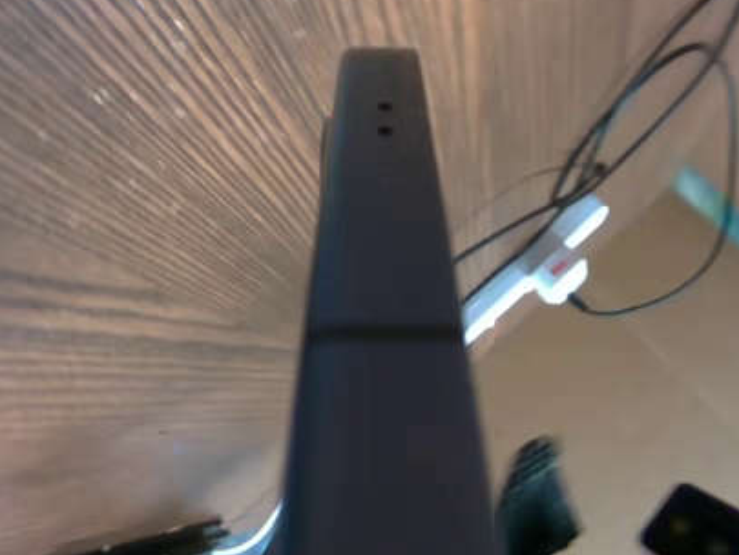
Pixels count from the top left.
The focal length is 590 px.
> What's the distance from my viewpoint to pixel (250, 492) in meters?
0.587
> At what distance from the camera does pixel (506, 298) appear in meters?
0.578
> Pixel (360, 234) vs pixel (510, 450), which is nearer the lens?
pixel (360, 234)
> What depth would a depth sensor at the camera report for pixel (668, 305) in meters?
0.929
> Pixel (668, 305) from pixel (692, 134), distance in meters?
0.309
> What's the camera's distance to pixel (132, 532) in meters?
0.072
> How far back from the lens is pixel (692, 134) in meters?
0.728
